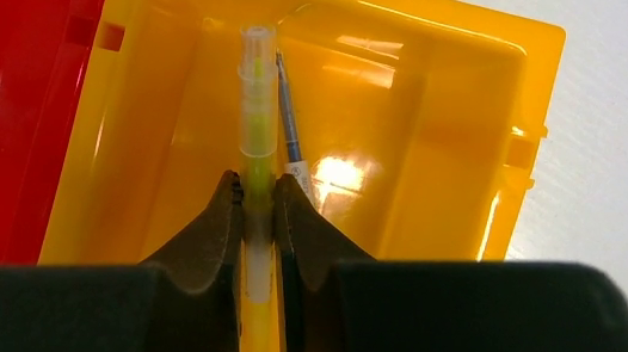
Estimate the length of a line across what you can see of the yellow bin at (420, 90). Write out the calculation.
True size ≈ 11.7 cm
Edge pixels: (83, 84), (522, 194)
Apparent size = √((522 − 83)² + (194 − 84)²) = 453 px
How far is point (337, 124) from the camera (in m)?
0.20
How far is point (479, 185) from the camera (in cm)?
12.7
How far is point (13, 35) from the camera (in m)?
0.20
